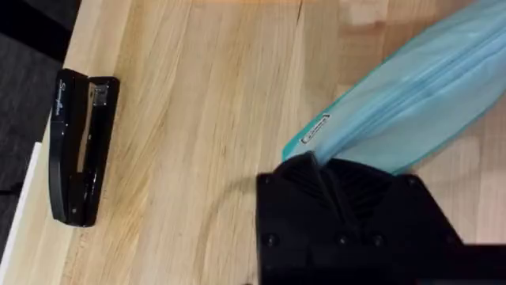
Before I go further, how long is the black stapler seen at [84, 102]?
About 164 mm.
